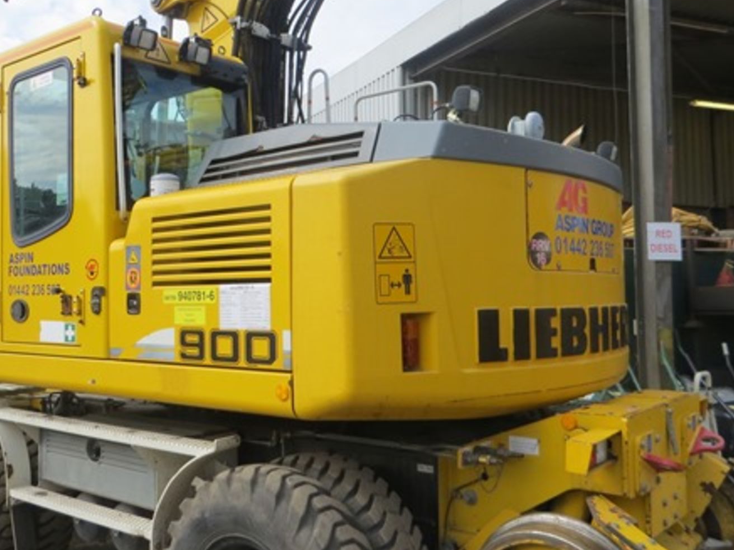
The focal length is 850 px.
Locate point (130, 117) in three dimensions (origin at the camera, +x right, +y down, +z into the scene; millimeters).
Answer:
(-1161, -774, 4096)

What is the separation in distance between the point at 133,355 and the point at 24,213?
1.16 metres

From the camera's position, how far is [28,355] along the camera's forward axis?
4.34 m

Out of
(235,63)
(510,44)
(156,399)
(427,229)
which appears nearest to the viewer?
(427,229)

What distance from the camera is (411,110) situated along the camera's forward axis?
37.7 ft

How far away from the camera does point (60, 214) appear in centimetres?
415

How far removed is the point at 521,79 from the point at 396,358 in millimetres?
10941

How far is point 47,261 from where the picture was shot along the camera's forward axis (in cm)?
420

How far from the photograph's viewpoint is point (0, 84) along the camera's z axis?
15.3ft

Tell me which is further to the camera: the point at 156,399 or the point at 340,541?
the point at 156,399

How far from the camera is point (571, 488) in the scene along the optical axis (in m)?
3.37

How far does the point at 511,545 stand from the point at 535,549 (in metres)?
0.09

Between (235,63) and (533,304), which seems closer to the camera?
(533,304)

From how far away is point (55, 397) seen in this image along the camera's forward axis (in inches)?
193

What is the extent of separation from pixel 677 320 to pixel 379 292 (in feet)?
18.3

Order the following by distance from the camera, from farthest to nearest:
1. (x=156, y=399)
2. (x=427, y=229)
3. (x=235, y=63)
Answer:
1. (x=235, y=63)
2. (x=156, y=399)
3. (x=427, y=229)

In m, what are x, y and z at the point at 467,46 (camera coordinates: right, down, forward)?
(1.27, -2.89, 10.75)

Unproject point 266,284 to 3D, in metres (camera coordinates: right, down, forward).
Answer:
(-0.40, 0.04, 3.33)

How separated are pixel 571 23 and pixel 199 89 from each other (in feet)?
25.6

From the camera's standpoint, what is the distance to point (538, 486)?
11.3 feet

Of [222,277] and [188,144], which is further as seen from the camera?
[188,144]

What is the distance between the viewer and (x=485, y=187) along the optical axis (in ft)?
11.0

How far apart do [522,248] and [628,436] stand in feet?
2.78
